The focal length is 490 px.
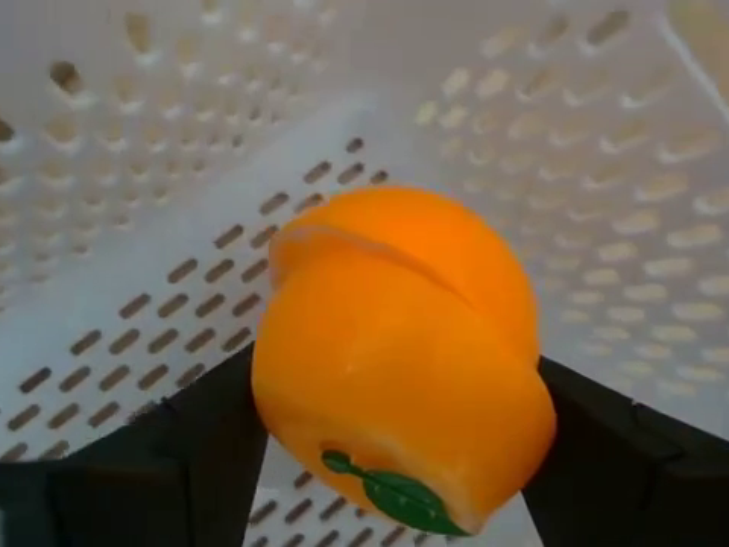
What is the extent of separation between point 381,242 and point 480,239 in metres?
0.018

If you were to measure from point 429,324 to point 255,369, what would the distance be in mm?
27

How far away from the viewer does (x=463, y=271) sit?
7.2cm

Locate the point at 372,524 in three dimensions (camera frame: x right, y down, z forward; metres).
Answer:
(0.002, 0.064, 0.125)

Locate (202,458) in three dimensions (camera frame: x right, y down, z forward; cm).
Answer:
(-2.1, 2.4, 6.2)

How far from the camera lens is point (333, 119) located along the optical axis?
0.436 ft

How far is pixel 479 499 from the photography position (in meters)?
0.067

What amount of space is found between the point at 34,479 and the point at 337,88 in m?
0.120

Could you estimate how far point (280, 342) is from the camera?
7.1cm

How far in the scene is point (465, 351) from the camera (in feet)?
0.219

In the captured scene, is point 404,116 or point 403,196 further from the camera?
point 404,116

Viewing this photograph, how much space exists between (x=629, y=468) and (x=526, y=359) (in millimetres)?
19

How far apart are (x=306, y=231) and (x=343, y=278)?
1.3 cm

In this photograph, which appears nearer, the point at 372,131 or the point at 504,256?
the point at 504,256

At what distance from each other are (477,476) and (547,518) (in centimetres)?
2.7

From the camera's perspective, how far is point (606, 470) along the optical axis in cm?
6.8

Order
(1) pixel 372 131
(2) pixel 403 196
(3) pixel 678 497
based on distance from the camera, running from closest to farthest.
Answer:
(3) pixel 678 497, (2) pixel 403 196, (1) pixel 372 131

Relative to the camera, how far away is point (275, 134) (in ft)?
0.421

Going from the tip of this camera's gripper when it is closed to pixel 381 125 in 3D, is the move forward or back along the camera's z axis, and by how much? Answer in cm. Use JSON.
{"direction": "forward", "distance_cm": 2.7}

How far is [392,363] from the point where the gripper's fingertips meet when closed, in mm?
46

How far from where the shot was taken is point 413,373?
64 mm

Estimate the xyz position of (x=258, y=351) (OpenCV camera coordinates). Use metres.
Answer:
(-0.016, 0.012, 0.075)

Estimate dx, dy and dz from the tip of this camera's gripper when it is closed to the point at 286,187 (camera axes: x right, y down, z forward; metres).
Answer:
(-0.024, -0.042, 0.019)

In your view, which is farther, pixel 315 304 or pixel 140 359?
pixel 140 359

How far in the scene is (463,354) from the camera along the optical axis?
0.218 ft

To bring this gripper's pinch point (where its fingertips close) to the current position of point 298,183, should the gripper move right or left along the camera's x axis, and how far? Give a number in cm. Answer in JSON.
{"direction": "left", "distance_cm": 2.1}

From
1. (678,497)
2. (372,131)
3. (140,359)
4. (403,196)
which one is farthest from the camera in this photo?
(372,131)
